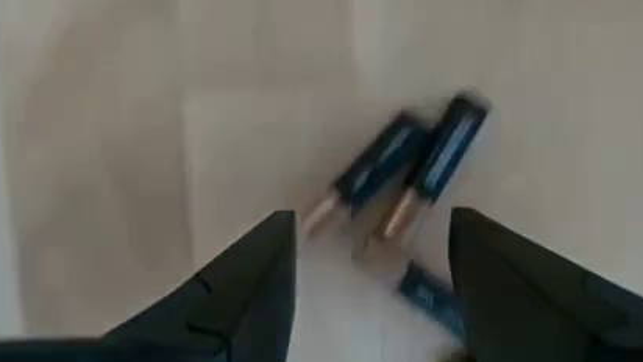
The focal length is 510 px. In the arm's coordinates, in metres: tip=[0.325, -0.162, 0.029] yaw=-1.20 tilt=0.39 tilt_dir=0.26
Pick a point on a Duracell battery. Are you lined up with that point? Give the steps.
Duracell battery: pixel (397, 145)
Going straight down, the gripper lands at: (357, 221)
Error right in the image ≈ 0.009 m
Error up in the image ≈ 0.021 m
Image right, in the arm's axes = (cos(yaw), sin(yaw)) = (cos(-1.20), sin(-1.20)) = (0.362, -0.932)
Image up, in the arm's axes = (-sin(yaw), cos(yaw)) = (0.932, 0.362)
Move = error right × image right + error up × image up = 0.009 × (0.362, -0.932) + 0.021 × (0.932, 0.362) = (0.023, -0.001) m
Target = tip + move = (0.325, -0.162) + (0.023, -0.001) = (0.348, -0.163) m
Distance to move = √(0.023² + (-0.001)²) = 0.023 m
Lined up (within 0.02 m)? 0.023 ≥ 0.02, so no
